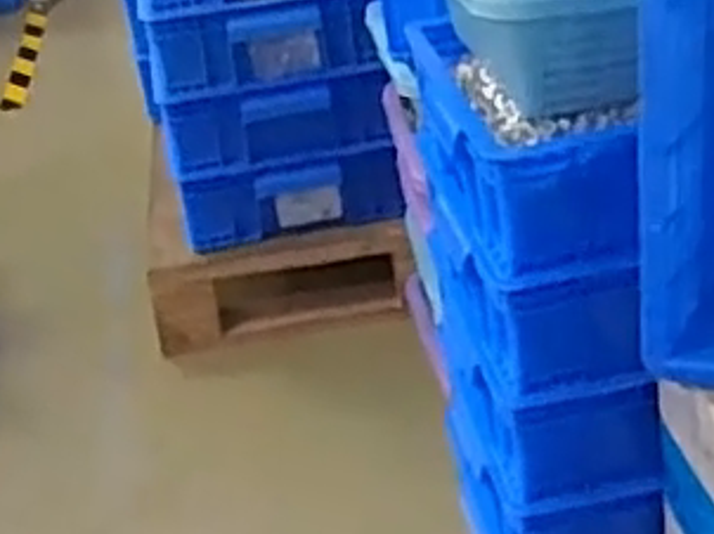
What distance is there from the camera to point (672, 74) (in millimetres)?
825

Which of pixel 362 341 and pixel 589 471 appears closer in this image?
pixel 589 471

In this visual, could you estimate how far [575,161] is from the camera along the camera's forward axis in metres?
0.951

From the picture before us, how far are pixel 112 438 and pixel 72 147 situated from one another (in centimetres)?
113.9

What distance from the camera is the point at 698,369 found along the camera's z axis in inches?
35.70

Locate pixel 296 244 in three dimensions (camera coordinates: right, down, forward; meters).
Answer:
(-0.078, -0.029, 1.724)

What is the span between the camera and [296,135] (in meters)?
1.650

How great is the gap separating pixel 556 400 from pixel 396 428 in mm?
754

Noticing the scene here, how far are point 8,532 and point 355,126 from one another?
62.4cm

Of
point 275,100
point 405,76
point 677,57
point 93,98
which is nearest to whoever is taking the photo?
point 677,57

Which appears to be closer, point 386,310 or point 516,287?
point 516,287

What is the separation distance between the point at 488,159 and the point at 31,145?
169.2 centimetres

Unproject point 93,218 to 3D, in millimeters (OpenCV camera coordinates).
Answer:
(-493, -91, 2505)

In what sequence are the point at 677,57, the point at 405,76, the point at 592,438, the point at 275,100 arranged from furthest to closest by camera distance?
the point at 275,100
the point at 405,76
the point at 592,438
the point at 677,57

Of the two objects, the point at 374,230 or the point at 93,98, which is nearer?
the point at 374,230

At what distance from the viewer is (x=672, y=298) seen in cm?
89.6

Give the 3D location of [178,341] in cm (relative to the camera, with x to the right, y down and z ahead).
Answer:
(-22.9, 9.5, 172.6)

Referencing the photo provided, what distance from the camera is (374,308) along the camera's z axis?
5.746 feet

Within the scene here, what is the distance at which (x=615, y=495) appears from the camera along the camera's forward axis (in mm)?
1072

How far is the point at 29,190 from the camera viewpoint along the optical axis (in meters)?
2.477

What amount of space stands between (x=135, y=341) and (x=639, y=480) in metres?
0.810

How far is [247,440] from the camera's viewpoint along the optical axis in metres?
1.767

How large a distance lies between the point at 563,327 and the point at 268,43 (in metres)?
0.707
